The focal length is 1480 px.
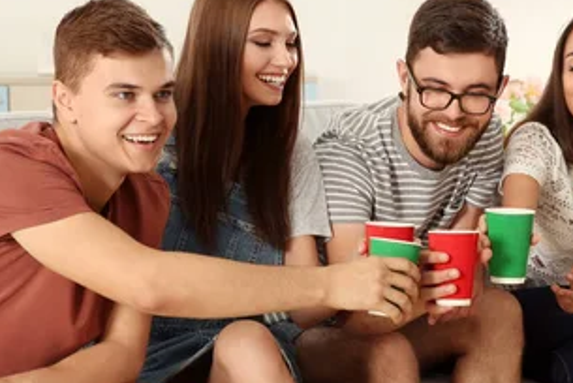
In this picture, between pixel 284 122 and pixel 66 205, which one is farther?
pixel 284 122

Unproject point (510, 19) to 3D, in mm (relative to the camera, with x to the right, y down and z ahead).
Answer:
(908, -698, 6026)

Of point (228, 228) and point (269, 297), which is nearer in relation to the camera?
point (269, 297)

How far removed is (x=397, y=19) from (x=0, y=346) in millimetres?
4080

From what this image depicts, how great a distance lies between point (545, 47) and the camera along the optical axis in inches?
238

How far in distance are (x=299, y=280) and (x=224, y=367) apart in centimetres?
20

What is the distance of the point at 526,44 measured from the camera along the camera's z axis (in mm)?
6034

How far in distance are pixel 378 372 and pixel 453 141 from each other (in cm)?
41

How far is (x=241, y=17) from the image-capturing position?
8.23 ft

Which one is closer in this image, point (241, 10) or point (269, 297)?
point (269, 297)

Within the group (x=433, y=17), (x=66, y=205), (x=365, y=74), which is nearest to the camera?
(x=66, y=205)

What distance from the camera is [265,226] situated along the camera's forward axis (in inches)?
97.9

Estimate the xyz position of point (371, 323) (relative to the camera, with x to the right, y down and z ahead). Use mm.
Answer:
(140, 219, 2444)

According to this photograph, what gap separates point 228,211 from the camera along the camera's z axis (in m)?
2.52

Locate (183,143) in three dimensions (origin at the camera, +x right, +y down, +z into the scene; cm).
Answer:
(-17, -8, 249)

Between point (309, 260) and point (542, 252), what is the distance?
0.56 meters

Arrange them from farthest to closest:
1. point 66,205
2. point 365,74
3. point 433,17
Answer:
point 365,74 → point 433,17 → point 66,205

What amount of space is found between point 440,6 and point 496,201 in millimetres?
428

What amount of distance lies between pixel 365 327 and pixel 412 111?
1.24 feet

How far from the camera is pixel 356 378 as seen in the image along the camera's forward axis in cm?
244

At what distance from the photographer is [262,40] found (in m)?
2.51

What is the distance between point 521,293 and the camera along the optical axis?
9.16 ft

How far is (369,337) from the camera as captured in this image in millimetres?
2430
